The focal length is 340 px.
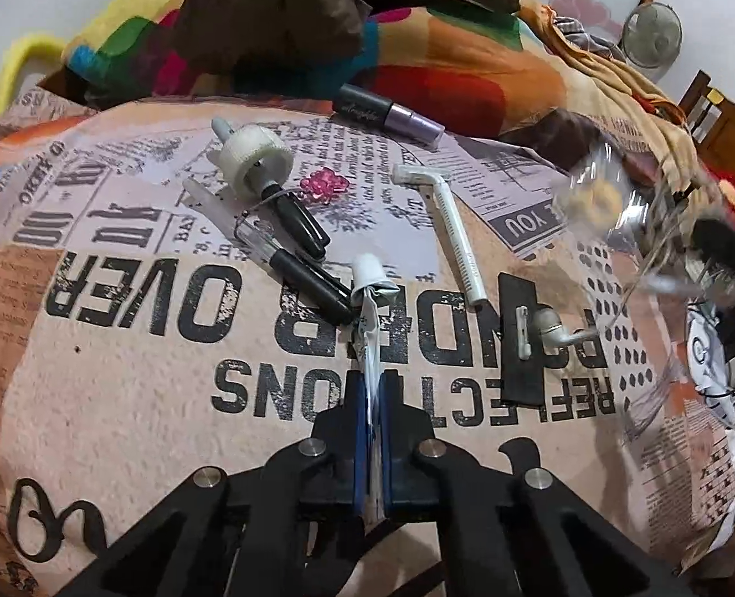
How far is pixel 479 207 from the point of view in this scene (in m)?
0.215

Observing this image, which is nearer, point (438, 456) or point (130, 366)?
point (438, 456)

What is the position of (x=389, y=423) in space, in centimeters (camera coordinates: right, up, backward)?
(0.6, -3.4, -8.9)

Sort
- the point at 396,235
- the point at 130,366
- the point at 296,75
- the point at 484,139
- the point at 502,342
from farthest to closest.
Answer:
the point at 484,139 → the point at 296,75 → the point at 396,235 → the point at 502,342 → the point at 130,366

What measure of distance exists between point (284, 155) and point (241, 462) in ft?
0.481

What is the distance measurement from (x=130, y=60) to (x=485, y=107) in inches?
19.79

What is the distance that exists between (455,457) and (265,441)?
7.7cm

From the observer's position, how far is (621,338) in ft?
0.596

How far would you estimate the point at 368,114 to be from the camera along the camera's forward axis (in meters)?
0.231

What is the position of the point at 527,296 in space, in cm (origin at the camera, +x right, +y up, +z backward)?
(9.2, 0.1, -18.2)

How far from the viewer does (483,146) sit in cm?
26.6

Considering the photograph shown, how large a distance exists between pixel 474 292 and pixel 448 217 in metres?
0.048

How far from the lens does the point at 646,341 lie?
186 mm

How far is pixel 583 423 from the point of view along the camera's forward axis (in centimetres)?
14.4

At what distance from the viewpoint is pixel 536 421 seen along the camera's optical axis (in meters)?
0.142

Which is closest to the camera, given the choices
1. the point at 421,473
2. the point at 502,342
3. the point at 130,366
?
the point at 421,473

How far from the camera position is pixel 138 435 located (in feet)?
0.350

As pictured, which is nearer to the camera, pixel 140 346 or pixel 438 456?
pixel 438 456

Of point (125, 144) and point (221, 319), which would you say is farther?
point (125, 144)

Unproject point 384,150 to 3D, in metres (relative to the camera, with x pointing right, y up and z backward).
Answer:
(0.012, 0.106, -0.228)

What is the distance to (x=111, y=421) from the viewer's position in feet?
0.347

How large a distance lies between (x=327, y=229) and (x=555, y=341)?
14.0 cm

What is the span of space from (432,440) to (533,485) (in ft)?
0.094
